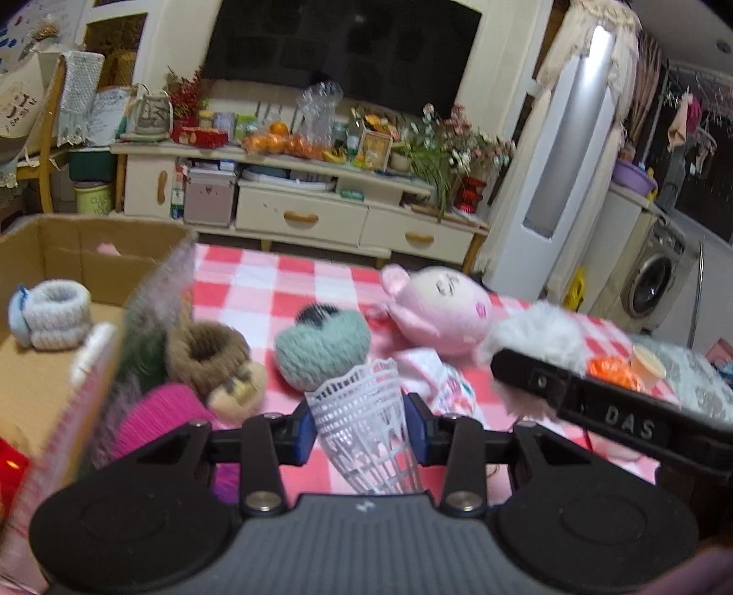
1. How far is the red-and-white checked tablecloth at 274,284 located from the surface at 230,286?
About 0.055 m
2. Estimate the camera's range to the surface at 418,187.
About 1.341 m
3. For the log: distance between the white plastic shuttlecock at 366,430 and the surface at 538,363?
About 0.089 m
